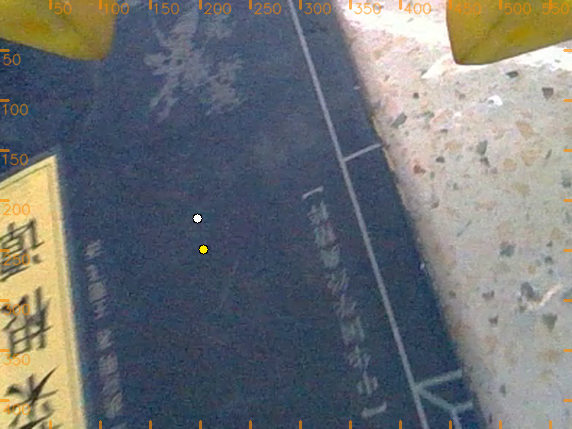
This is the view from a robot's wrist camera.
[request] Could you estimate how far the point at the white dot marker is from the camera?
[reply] Around 13.4 cm.
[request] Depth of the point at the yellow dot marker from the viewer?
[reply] Close to 13.1 cm.
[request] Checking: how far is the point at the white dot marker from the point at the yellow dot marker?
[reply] About 0.8 cm, straight-line.
